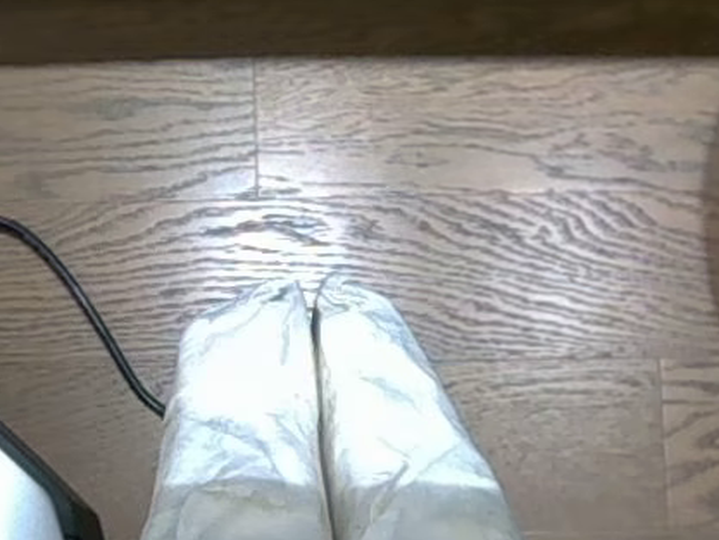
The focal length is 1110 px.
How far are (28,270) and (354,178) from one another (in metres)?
0.263

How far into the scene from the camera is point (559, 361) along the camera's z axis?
867mm

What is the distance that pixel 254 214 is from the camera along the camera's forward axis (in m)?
0.871

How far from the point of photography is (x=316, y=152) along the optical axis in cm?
88.5

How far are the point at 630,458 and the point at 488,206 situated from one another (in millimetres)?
218

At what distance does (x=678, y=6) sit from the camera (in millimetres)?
928

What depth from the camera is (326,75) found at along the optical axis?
89.7 centimetres

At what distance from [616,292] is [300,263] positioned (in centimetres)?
24.1

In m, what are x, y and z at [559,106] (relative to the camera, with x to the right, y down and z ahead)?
(0.151, -0.125, 0.906)

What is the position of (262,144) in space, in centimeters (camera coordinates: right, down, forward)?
(-7.8, -9.7, 88.2)

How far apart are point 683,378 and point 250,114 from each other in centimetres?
38.6

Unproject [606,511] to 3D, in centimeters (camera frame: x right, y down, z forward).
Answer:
(18.1, 18.1, 84.4)

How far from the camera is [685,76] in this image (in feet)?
3.011

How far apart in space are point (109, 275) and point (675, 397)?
1.440 feet

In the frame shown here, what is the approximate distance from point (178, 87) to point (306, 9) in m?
0.118

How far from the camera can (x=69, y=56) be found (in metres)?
0.882

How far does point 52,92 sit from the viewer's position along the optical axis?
0.875 meters

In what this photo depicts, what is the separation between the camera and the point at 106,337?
839 mm
